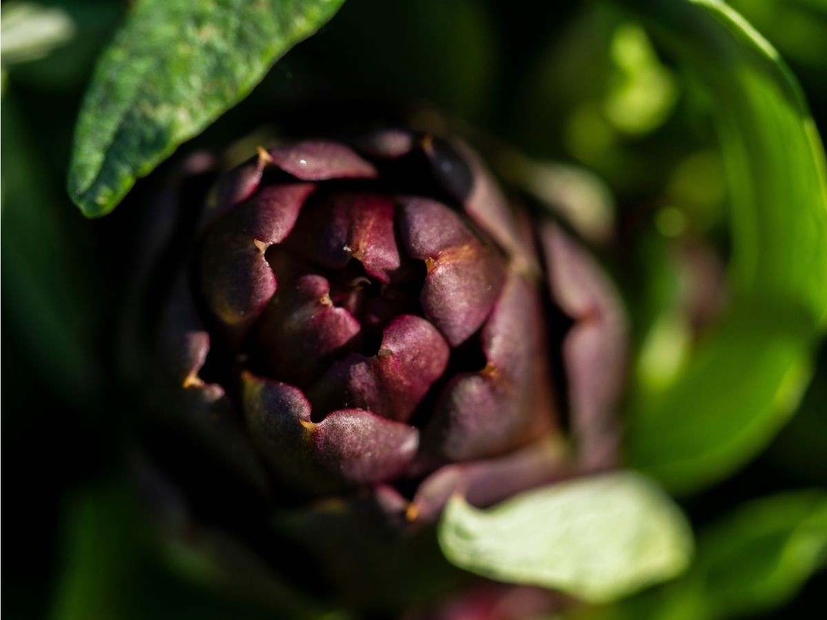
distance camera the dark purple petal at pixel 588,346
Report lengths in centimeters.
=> 30.6 centimeters
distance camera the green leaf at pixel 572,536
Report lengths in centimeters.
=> 31.1 centimeters
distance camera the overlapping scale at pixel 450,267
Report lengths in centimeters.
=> 27.8 centimeters
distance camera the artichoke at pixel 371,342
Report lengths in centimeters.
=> 28.3 centimeters
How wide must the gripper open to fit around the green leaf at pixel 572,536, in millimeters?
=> 21 millimeters
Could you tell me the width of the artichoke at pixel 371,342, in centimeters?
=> 8.1 centimeters
